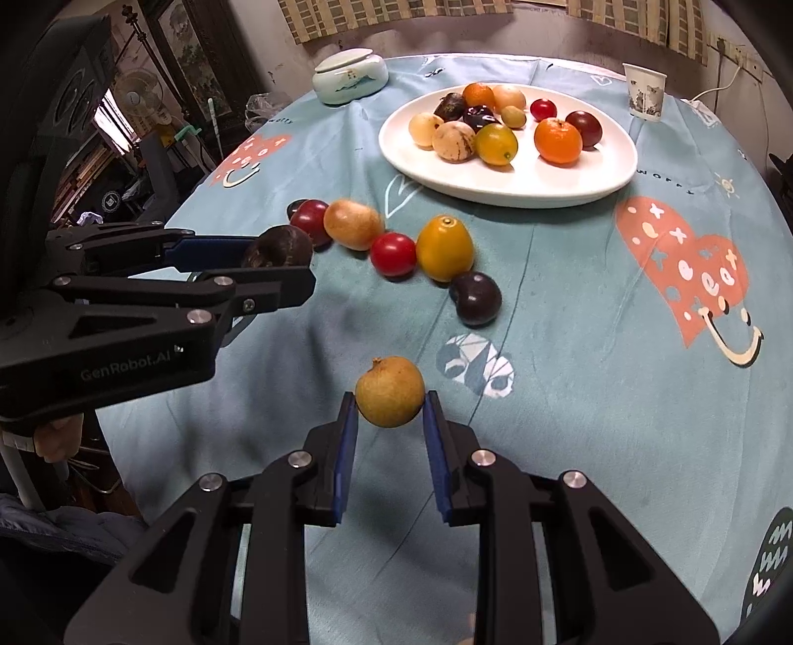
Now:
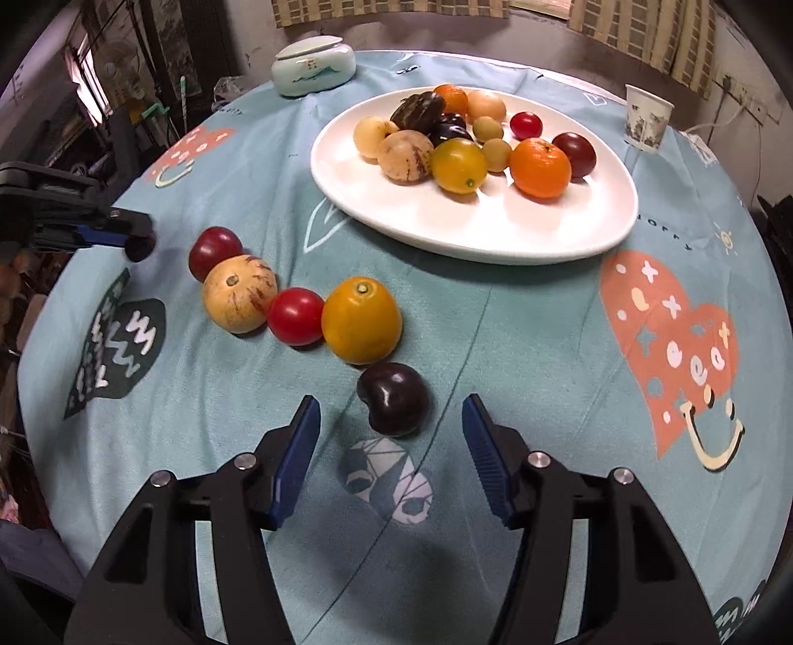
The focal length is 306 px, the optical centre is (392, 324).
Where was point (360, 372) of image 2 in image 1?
[446, 289]
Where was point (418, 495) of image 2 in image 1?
[502, 373]
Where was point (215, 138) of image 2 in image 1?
[274, 143]
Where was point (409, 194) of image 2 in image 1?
[461, 168]
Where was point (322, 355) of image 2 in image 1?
[414, 283]
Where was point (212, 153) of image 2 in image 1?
[276, 155]
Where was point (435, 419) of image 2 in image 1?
[508, 315]
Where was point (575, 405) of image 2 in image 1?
[610, 302]
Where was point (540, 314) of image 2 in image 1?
[573, 241]
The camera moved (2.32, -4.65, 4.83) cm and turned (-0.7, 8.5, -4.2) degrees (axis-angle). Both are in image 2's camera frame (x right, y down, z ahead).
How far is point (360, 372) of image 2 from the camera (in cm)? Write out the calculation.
Match in image 1: (446, 289)
Lens distortion: small
With the camera's turn undone = (446, 289) rotated by (0.7, -8.5, 4.2) degrees = (403, 288)
Shift in y = 288 - 372 = -84 px
Pixels from centre = 288 - 324 = -36 px
Depth = (focal length * move down - pixels from centre * move ahead) / shift = (306 * (-4.65) - (-36) * 4.83) / (-84) = (-1422.9 - (-173.88)) / (-84) = -1249.02 / (-84) = 14.9 cm
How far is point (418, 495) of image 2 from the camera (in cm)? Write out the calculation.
Match in image 1: (502, 373)
Lens distortion: too large to triangulate
Depth by eye: about 11.9 cm
